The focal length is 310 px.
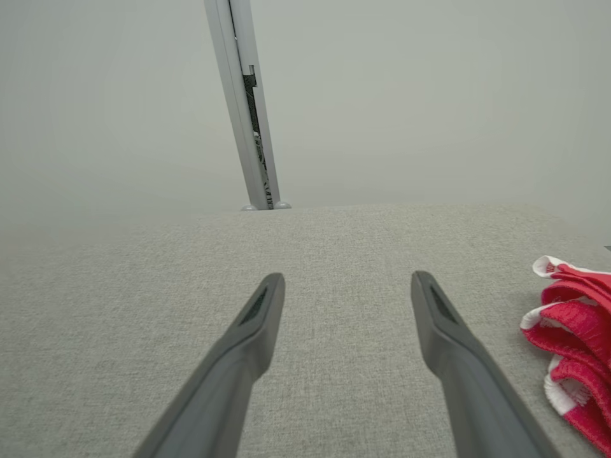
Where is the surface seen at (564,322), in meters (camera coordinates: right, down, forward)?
(0.141, 0.051, 0.151)

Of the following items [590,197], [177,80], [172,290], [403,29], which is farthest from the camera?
[590,197]

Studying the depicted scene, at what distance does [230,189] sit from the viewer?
689 mm

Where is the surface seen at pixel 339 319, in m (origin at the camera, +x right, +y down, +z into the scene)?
(0.024, 0.065, 0.219)

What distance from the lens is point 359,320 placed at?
0.216 meters

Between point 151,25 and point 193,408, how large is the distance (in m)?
0.650

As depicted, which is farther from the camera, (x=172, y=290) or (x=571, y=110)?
(x=571, y=110)

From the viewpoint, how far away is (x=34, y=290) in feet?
0.921

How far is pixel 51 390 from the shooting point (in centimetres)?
19.1

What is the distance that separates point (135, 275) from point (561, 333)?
12.87 inches

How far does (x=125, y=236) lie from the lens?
36.0cm

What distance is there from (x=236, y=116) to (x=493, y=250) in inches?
20.12

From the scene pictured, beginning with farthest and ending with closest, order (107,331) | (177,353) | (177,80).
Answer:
(177,80)
(107,331)
(177,353)

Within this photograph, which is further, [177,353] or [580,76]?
[580,76]

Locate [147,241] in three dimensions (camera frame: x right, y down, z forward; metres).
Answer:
(-0.162, 0.014, 0.344)

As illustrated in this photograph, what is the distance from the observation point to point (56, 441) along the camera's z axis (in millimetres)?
164

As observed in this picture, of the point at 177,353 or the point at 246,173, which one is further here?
the point at 246,173

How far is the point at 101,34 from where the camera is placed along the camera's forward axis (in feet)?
1.832

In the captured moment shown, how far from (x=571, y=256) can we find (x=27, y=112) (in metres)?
0.862

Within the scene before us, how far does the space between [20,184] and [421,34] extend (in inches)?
32.28

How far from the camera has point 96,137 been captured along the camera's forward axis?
0.640 m

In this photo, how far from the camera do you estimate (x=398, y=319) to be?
213mm

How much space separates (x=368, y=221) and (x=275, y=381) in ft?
0.719
